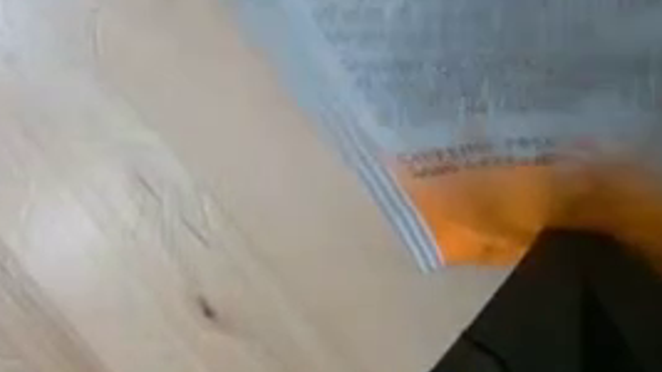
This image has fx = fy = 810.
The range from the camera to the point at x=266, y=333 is 14.2cm.
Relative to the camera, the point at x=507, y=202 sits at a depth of 10.6cm.
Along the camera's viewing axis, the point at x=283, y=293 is 13.8cm out.
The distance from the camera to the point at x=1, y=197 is 17.3cm.
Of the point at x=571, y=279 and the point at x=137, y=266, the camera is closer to the point at x=571, y=279.
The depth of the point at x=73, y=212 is 16.3cm.
